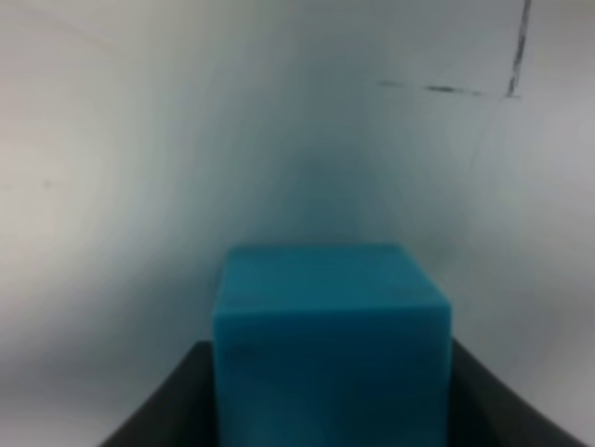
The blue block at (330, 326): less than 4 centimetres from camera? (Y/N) N.
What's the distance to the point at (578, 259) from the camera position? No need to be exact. 16 centimetres.
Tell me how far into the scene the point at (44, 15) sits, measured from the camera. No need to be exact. 12 centimetres.
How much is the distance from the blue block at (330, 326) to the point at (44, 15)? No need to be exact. 8 centimetres.
